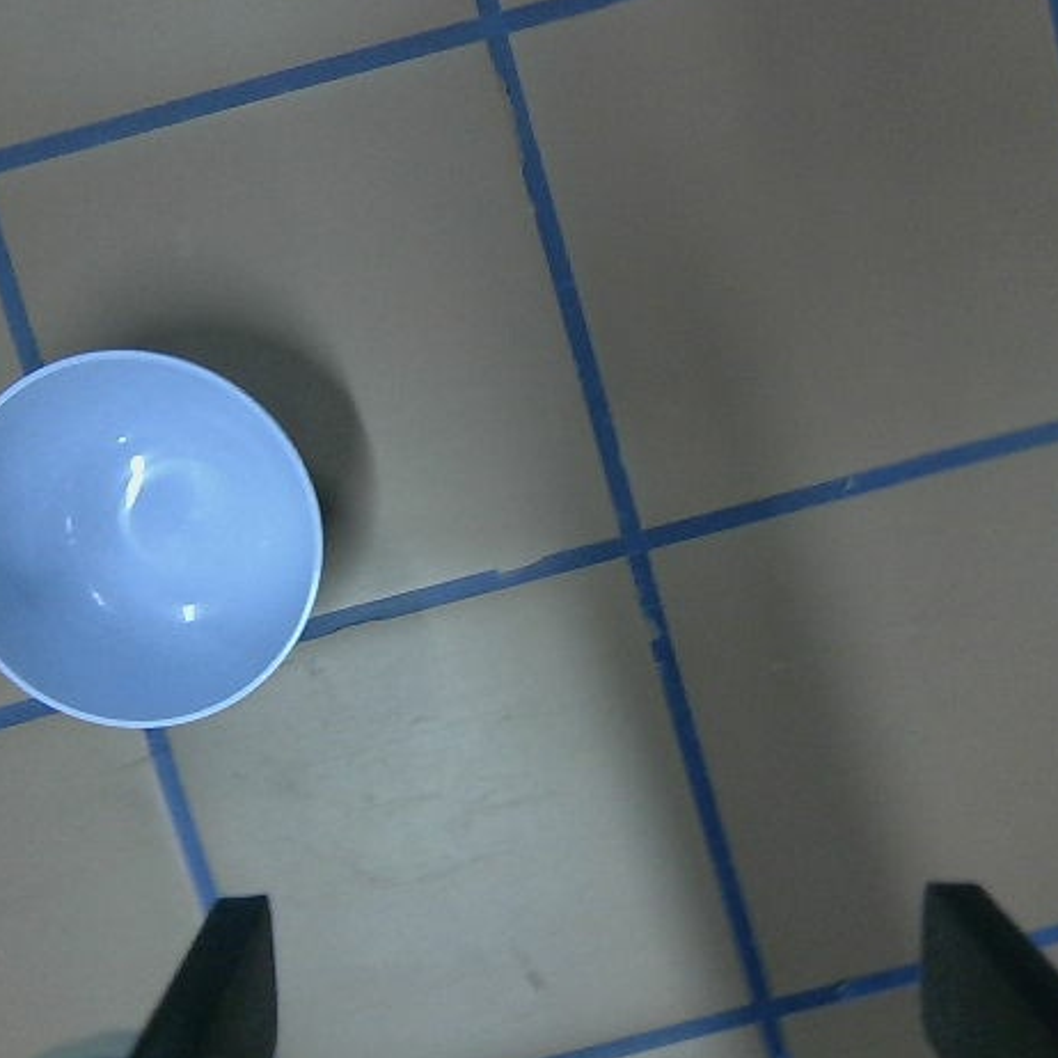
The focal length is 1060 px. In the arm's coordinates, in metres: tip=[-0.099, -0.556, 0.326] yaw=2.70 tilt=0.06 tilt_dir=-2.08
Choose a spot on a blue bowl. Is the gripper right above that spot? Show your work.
Blue bowl: at (131, 530)
Going straight down, the gripper lands at: (538, 618)
Offset right in the image: about -0.182 m
Offset up in the image: about 0.047 m
Image right, in the arm's axes = (cos(yaw), sin(yaw)) = (cos(2.70), sin(2.70)) = (-0.904, 0.427)
Image up, in the arm's axes = (-sin(yaw), cos(yaw)) = (-0.427, -0.904)
Move = offset right * image right + offset up * image up = -0.182 * (-0.904, 0.427) + 0.047 * (-0.427, -0.904) = (0.144, -0.120) m
New position = tip + move = (-0.099, -0.556) + (0.144, -0.120) = (0.045, -0.676) m
Length of the move = sqrt(0.144^2 + (-0.120)^2) = 0.187 m
Lined up (within 0.02 m)? 0.187 >= 0.02, so no
